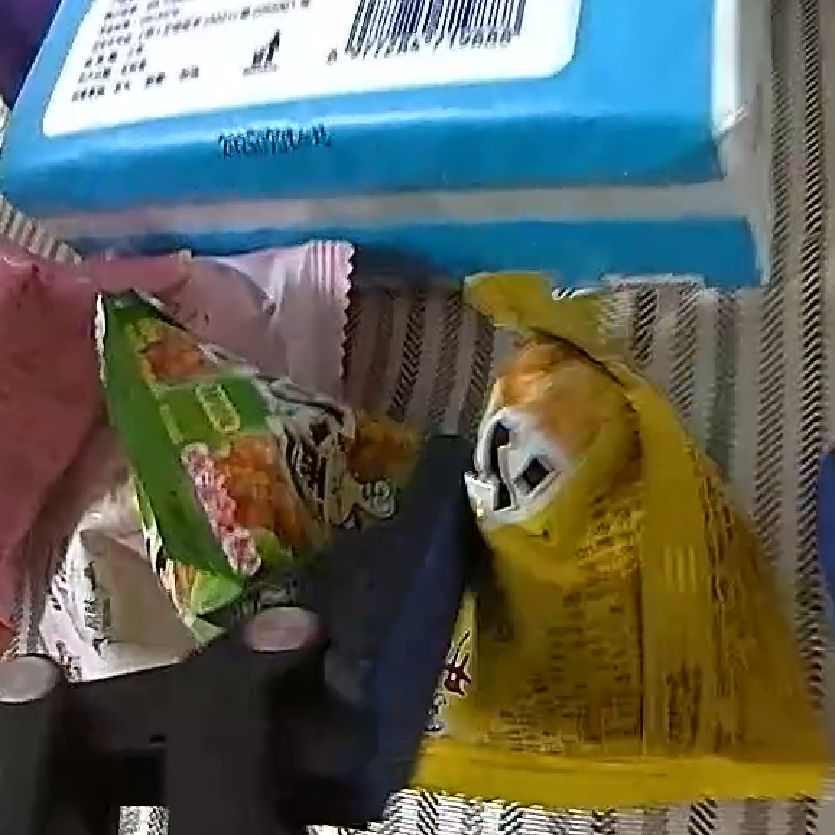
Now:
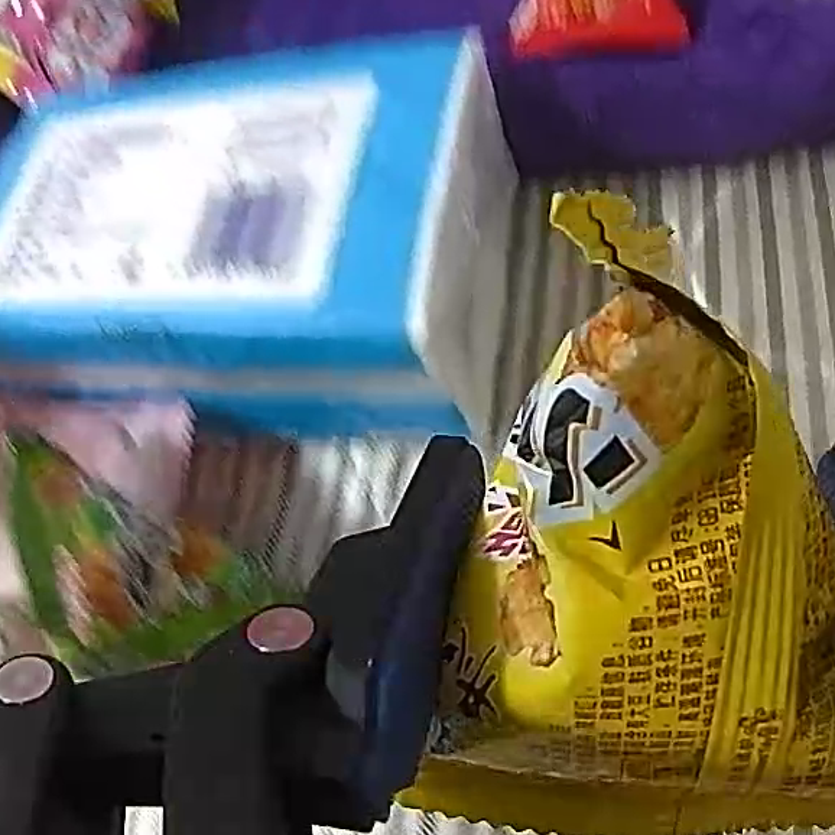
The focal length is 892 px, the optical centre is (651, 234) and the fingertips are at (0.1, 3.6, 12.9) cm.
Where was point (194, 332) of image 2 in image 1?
[367, 138]
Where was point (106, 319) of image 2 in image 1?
[232, 133]
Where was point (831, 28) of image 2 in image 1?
out of view
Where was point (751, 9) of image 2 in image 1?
out of view
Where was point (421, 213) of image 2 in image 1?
out of view
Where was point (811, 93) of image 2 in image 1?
out of view
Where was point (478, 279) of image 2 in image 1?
[760, 61]
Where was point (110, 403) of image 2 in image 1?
[230, 252]
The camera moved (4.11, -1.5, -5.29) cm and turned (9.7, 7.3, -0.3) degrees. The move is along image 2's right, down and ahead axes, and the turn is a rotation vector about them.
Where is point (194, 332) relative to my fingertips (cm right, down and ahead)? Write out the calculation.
Match in image 1: (367, 138)
Lens distortion: too large to triangulate
Depth ≈ 17.3 cm
Right of the camera ≈ -9.8 cm
Down from the camera ≈ 2.1 cm
From the fingertips = (right, down, depth) - fingertips = (-9.8, 2.1, 17.3) - (0.1, 3.6, 12.9) = (-9.9, -1.5, 4.4) cm
Between the fingers? no
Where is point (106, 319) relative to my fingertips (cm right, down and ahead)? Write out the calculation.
Match in image 1: (232, 133)
Lens distortion: too large to triangulate
Depth ≈ 17.4 cm
Right of the camera ≈ -12.4 cm
Down from the camera ≈ 1.9 cm
From the fingertips = (right, down, depth) - fingertips = (-12.4, 1.9, 17.4) - (0.1, 3.6, 12.9) = (-12.5, -1.7, 4.5) cm
Between the fingers? no
